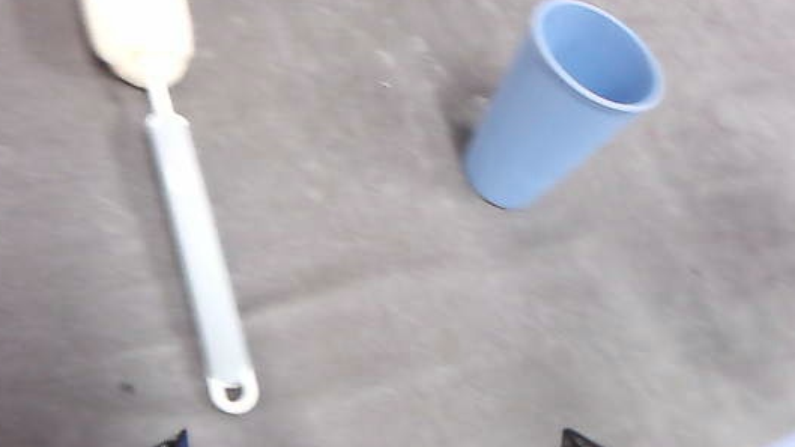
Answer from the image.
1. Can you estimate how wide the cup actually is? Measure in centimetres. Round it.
7 centimeters
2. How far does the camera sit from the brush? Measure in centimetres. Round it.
35 centimeters
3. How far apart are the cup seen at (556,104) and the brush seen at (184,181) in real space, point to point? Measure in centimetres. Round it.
19 centimeters
